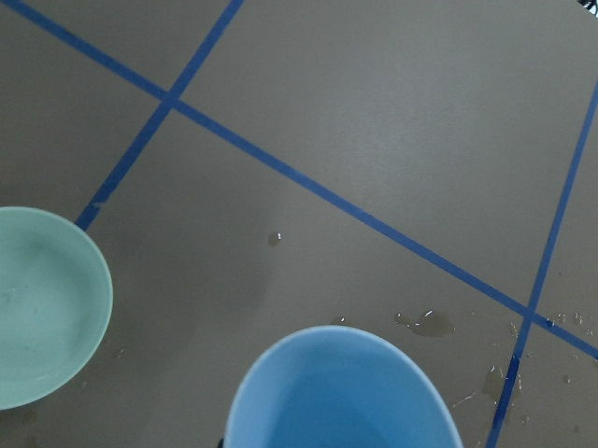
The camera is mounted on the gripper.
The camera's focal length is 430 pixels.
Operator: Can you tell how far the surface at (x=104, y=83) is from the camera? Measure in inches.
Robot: 13.7 in
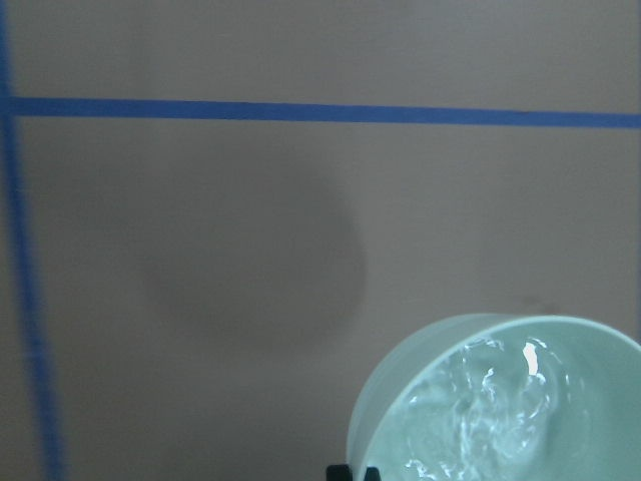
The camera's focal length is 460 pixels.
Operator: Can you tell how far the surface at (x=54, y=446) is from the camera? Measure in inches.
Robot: 10.7 in
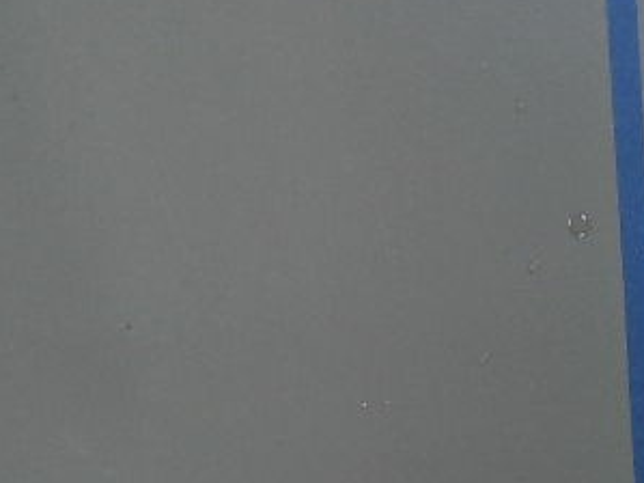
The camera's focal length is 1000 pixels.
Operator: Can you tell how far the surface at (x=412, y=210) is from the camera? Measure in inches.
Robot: 12.8 in
